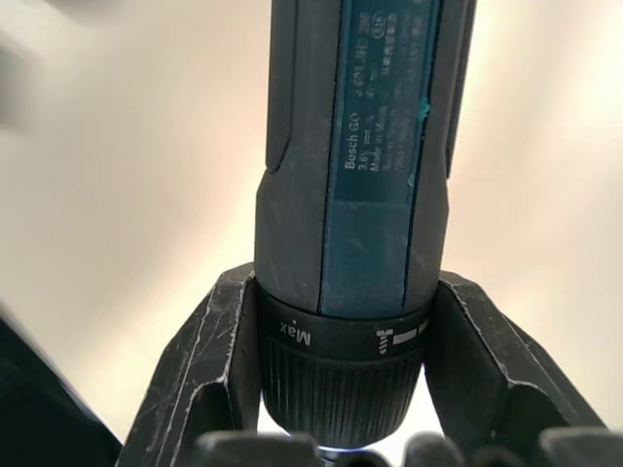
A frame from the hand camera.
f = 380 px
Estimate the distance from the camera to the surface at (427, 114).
0.062 metres.
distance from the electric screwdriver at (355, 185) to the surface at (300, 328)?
0.029 metres.
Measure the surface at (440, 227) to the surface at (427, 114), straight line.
0.020 metres.
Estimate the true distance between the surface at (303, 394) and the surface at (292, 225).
0.036 metres.
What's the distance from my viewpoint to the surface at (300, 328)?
0.072 metres.
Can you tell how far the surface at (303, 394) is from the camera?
0.078 metres.
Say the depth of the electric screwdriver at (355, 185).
0.063 metres.
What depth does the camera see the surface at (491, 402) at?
0.061 metres.
